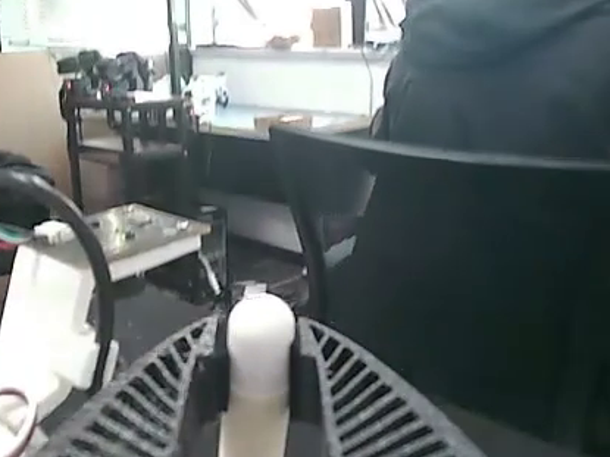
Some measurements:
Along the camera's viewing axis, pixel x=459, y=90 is 69.5 cm out.
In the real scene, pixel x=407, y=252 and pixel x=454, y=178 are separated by 9.9 cm, point to point.
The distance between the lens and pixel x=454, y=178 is 62.2 cm.
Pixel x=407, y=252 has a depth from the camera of 68.1 cm.
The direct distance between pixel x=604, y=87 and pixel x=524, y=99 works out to 7.5 cm.
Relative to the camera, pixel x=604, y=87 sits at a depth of 59.8 cm.
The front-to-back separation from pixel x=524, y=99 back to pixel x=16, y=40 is 209.6 cm.
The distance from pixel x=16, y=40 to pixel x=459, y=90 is 252.3 cm.
